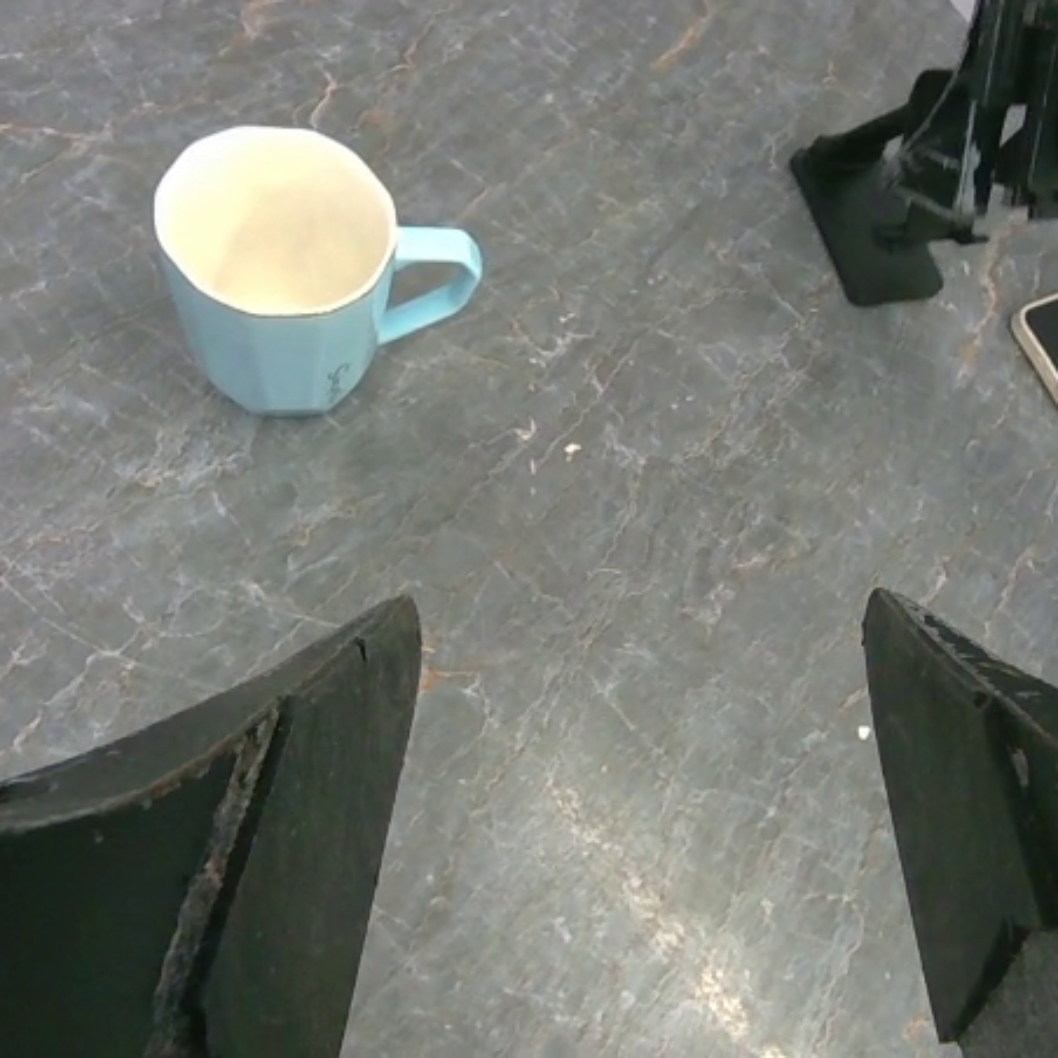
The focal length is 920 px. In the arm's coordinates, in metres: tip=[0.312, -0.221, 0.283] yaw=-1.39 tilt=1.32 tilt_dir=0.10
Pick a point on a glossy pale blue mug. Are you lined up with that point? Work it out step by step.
Glossy pale blue mug: pixel (282, 237)
Where the gripper would land if it went straight down: (457, 800)
Gap right in the picture ≈ -0.098 m
Gap up in the picture ≈ 0.205 m
Picture right, in the arm's axes = (cos(yaw), sin(yaw)) = (cos(-1.39), sin(-1.39)) = (0.180, -0.984)
Picture up, in the arm's axes = (-sin(yaw), cos(yaw)) = (0.984, 0.180)
Move = gap right × picture right + gap up × picture up = -0.098 × (0.180, -0.984) + 0.205 × (0.984, 0.180) = (0.184, 0.133) m
Goal = tip + move = (0.312, -0.221) + (0.184, 0.133) = (0.496, -0.088) m
Length of the move = √(0.184² + 0.133²) = 0.227 m
Lined up (within 0.02 m)? 0.227 ≥ 0.02, so no
